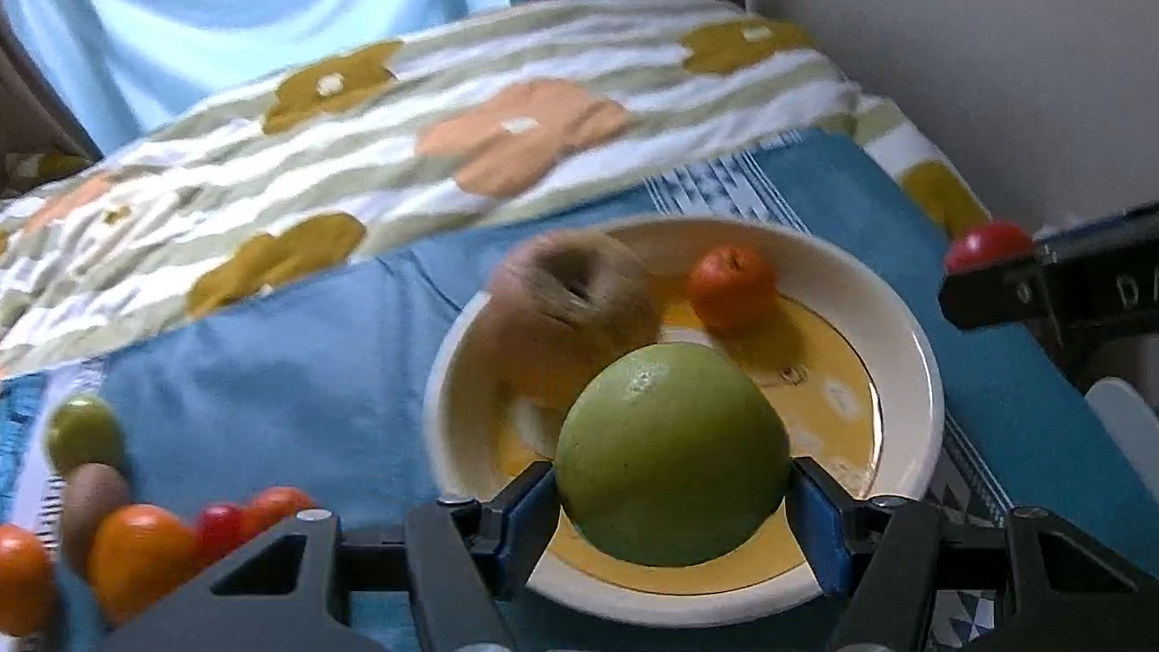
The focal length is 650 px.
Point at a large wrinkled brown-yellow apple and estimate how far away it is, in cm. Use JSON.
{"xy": [571, 302], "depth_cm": 23.6}
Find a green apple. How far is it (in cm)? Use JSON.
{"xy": [673, 460], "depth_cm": 12.4}
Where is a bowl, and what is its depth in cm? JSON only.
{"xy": [842, 362], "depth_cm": 28.6}
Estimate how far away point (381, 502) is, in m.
0.250
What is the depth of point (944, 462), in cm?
25.2
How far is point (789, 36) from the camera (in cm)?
97.5
